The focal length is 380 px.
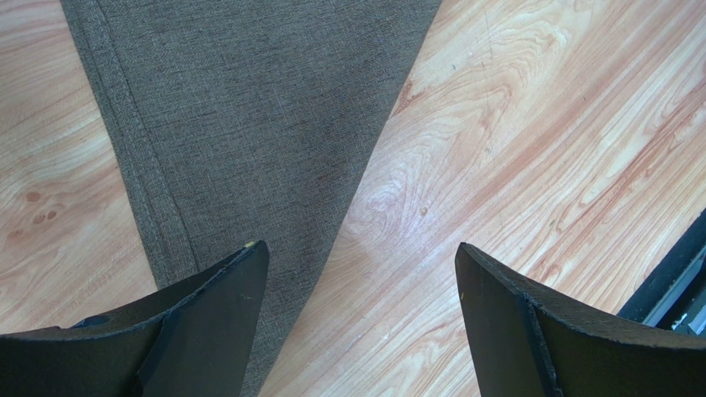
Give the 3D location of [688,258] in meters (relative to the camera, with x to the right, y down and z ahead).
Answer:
(0.252, 0.045, 0.274)

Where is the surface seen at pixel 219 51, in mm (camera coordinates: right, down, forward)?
(-70, -77, 201)

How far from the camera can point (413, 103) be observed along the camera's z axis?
22.5 cm

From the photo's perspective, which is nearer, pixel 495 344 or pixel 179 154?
pixel 495 344

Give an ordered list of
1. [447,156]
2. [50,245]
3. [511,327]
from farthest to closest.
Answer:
[447,156]
[50,245]
[511,327]

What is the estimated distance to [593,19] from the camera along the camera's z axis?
0.257m

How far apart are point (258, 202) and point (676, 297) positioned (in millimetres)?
305

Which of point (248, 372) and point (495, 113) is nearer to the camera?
point (248, 372)

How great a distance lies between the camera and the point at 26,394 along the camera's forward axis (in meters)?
0.048

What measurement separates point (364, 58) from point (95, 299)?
0.605ft

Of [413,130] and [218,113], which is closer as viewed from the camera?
[218,113]

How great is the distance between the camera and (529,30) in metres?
0.245

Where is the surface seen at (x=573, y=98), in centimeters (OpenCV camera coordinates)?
(14.8, -6.7, 25.0)

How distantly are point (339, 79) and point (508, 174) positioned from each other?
0.392 feet

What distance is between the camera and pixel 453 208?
0.228 meters

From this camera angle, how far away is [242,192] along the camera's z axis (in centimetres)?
20.0

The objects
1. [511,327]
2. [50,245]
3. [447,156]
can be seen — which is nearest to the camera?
[511,327]

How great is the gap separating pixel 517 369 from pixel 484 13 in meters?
0.222

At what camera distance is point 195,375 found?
0.087 meters

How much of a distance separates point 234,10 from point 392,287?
17.3cm

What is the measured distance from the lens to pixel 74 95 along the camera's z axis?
187 mm

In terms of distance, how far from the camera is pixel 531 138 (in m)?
0.242

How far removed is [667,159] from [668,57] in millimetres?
75
